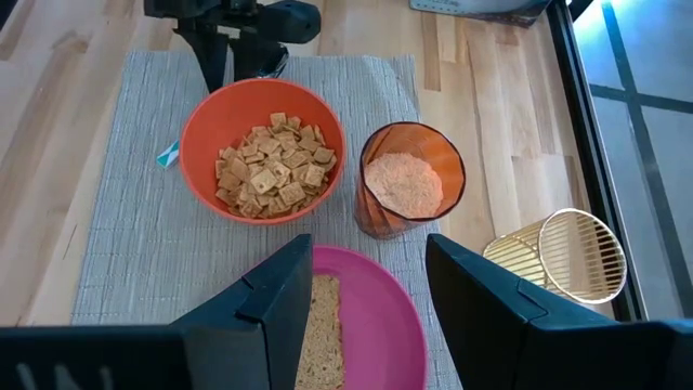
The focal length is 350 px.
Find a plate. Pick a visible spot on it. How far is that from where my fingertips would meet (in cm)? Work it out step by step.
Where the fingertips would meet: pixel (378, 255), depth: about 10.9 cm
Plate: pixel (383, 341), depth: about 33.3 cm
Forward = object depth - fingertip depth = 33.3 - 10.9 = 22.4 cm
Right of the fingertips: about 2.7 cm
Down from the fingertips: about 12.1 cm
Distance = sqrt(forward^2 + right^2 + down^2) = sqrt(22.4^2 + 2.7^2 + 12.1^2) = 25.6 cm
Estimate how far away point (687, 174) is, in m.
1.524
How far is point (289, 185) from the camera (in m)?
0.328
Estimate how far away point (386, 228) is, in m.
0.311
